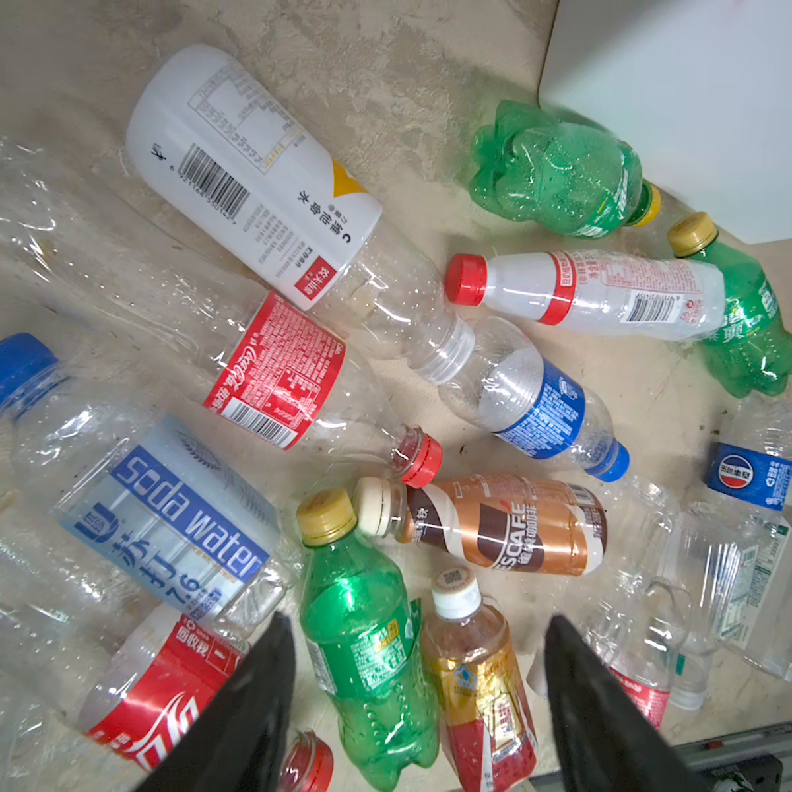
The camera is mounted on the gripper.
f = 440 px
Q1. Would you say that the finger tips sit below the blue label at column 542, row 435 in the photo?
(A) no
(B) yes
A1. (B)

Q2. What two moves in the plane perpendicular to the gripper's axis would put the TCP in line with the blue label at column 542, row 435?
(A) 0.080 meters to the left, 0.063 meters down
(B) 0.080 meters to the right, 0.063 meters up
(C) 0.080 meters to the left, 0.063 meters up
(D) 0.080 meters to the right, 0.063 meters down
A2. (D)

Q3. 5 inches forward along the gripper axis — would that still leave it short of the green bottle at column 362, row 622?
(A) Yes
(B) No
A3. (B)

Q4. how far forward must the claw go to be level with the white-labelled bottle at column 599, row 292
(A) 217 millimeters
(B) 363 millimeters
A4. (A)

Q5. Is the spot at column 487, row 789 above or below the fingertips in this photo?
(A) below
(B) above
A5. (A)

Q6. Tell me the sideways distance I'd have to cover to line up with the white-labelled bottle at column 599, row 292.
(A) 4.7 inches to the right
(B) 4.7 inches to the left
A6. (A)

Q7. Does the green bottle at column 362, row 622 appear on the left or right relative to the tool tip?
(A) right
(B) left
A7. (B)

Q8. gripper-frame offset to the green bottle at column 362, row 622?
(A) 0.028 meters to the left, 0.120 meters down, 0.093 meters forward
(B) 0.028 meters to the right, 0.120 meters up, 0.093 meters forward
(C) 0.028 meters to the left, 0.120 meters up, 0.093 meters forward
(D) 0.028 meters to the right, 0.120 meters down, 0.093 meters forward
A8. (A)

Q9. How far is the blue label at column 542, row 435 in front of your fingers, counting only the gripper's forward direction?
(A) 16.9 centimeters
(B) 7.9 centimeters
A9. (A)

